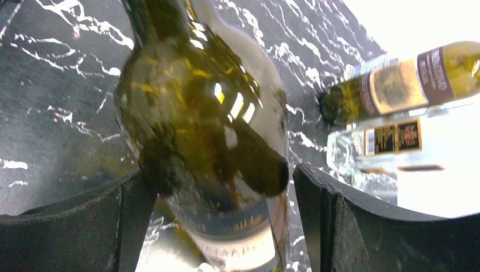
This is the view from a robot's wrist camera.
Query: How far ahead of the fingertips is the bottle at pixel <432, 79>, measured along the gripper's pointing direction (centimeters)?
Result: 16
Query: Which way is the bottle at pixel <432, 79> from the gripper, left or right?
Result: right
